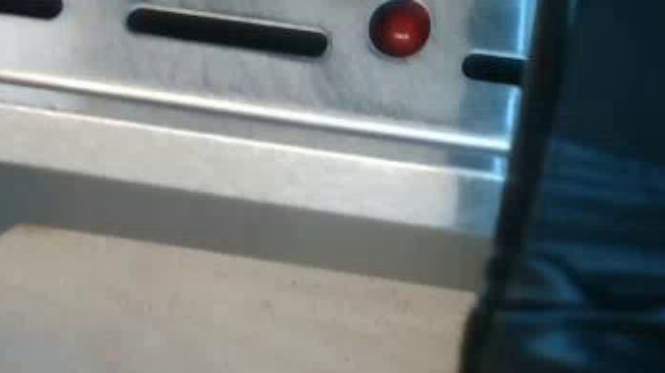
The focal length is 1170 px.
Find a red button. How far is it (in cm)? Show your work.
Position in the image: (402, 20)
Edge pixels: (369, 27), (429, 27)
Size in pixels = 429 - 369 = 60 px
Real size ≈ 1.0 cm
Depth = focal length * real size / size in pixels = 1170 * 1.0 / 60 = 19.5 cm
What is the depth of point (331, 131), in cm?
20.4
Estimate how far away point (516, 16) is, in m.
0.203
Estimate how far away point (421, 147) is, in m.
0.203
